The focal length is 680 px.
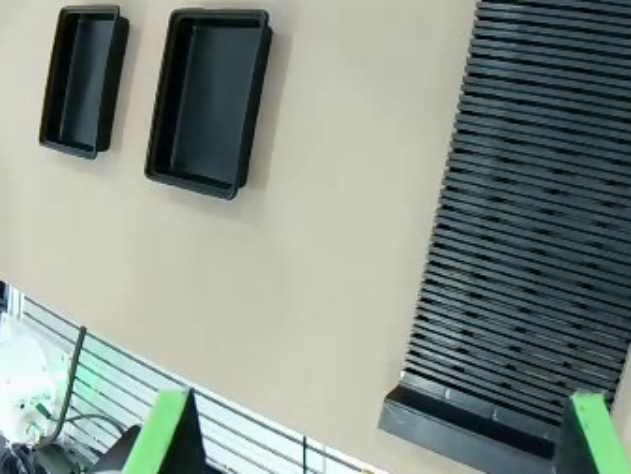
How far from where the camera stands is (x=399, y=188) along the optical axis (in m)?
0.588

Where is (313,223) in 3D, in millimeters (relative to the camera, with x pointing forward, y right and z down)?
(641, -2, -12)

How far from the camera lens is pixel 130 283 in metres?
0.798

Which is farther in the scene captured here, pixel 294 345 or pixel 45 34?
pixel 45 34

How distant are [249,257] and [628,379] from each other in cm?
38.7

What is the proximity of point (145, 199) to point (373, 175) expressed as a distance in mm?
309

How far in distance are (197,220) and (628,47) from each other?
0.474 meters

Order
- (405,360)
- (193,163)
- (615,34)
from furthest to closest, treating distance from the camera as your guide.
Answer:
1. (193,163)
2. (405,360)
3. (615,34)

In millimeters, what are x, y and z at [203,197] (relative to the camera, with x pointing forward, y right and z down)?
(723, -123, -42)

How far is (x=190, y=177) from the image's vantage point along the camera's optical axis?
718 millimetres

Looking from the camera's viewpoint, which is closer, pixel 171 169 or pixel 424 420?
pixel 424 420

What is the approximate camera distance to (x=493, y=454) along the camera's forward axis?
493 millimetres

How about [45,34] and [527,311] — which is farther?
[45,34]

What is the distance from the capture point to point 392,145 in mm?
591

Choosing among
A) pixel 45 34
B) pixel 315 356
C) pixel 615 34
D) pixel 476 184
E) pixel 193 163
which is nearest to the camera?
pixel 615 34

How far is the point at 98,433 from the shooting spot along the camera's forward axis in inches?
42.08

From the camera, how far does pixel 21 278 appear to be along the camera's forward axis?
949 mm

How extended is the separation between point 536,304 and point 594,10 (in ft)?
0.763

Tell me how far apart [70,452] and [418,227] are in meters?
0.832

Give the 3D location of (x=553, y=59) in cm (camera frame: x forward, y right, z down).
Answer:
(48.2, 18.2, -13.7)

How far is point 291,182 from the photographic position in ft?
2.148

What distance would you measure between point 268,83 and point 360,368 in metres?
0.296

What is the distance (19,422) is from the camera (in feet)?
3.581
